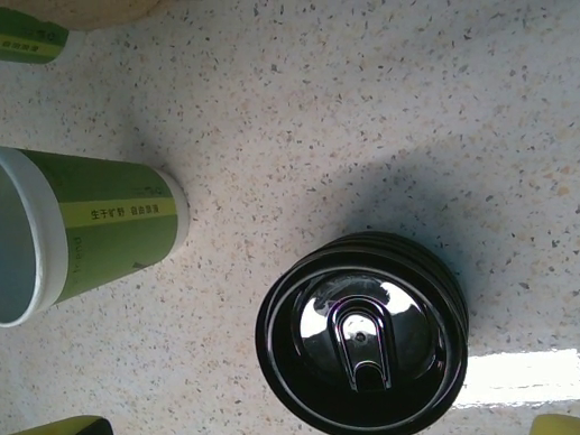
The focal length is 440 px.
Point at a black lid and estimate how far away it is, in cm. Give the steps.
Location: (360, 335)
Endpoints: (256, 333), (466, 339)
Span in pixels = sqrt((466 - 256)^2 + (339 - 333)^2) = 210 px
Physical span: about 8.7 cm
Distance = focal length * physical span / span in pixels = 440 * 8.7 / 210 = 18.2 cm
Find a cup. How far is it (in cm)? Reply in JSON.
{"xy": [48, 227], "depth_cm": 18.7}
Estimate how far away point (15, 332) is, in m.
0.409
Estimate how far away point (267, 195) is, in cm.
25.5
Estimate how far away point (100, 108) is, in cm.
30.0
